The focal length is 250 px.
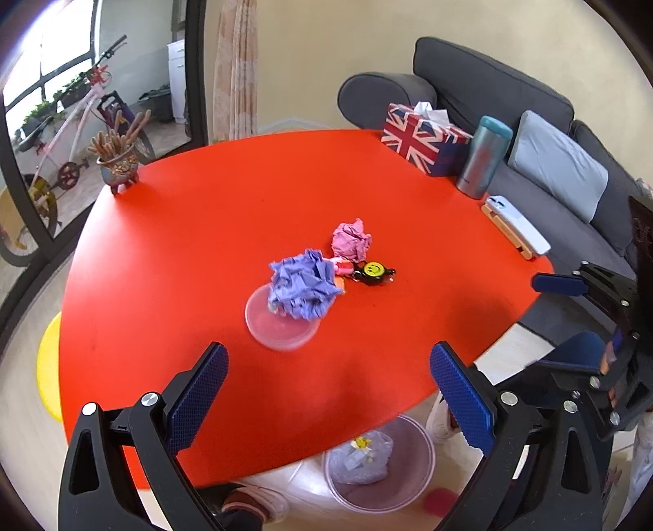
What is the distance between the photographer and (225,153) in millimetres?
396

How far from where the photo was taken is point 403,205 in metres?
0.350

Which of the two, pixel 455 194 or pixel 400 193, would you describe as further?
pixel 455 194

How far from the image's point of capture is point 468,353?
21.4 centimetres

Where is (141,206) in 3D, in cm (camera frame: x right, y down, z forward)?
(-28.3, -10.7, 28.9)

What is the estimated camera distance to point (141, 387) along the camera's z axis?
0.508 feet

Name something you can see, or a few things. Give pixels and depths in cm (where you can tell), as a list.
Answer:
- teal flask (483, 157): 34.5 cm
- crumpled purple paper ball (304, 286): 17.9 cm
- red table (204, 245): 25.8 cm
- clear plastic container (281, 326)
- stand (516, 230): 32.9 cm
- clear trash bin (416, 482)

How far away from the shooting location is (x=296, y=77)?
4.324ft

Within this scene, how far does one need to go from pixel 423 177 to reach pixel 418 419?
611mm

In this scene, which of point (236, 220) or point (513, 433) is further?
point (236, 220)

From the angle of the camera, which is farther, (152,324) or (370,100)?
(370,100)

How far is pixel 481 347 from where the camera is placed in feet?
0.721

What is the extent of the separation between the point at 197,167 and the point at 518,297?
536 mm

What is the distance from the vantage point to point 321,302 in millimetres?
188

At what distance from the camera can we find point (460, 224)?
0.346 m

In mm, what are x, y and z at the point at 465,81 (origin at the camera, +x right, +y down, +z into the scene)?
(566, -823, 694)

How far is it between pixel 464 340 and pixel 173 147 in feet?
6.350

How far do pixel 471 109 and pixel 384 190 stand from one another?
2.866ft
